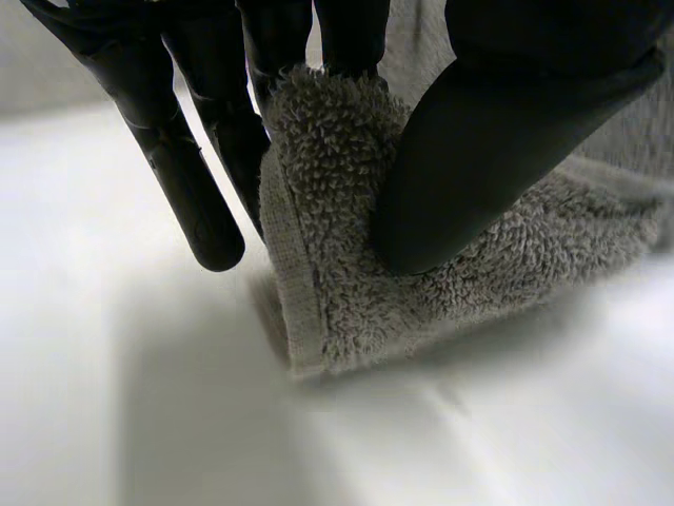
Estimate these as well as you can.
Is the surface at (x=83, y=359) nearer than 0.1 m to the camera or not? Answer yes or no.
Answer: no
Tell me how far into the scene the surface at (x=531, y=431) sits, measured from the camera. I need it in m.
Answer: roughly 0.203 m
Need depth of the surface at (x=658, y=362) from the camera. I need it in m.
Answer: roughly 0.230 m
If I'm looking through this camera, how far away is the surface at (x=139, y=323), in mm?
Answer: roughly 254 mm
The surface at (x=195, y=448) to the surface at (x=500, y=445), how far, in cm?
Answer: roughly 14.7 cm
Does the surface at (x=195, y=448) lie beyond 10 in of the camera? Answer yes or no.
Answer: no
